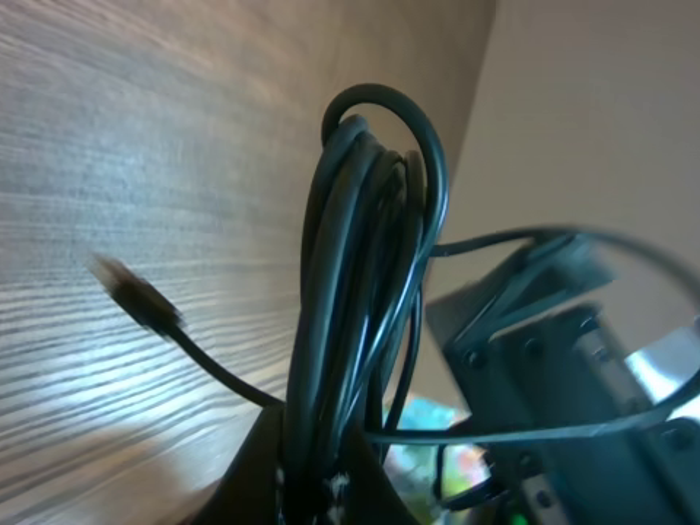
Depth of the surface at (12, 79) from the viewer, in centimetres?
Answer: Seen from the camera, the surface at (12, 79) lies at a depth of 18.7 centimetres.
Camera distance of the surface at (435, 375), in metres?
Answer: In camera coordinates, the surface at (435, 375) has a depth of 0.870 metres.
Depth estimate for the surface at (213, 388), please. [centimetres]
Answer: Seen from the camera, the surface at (213, 388) lies at a depth of 37.0 centimetres.
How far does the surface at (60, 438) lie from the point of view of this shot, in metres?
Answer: Along the camera's viewing axis, the surface at (60, 438) is 0.253 metres out.
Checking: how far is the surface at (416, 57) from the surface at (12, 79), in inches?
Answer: Taking depth into account, the surface at (416, 57) and the surface at (12, 79) are 17.7 inches apart.
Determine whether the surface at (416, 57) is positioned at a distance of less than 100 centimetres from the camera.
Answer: Yep.
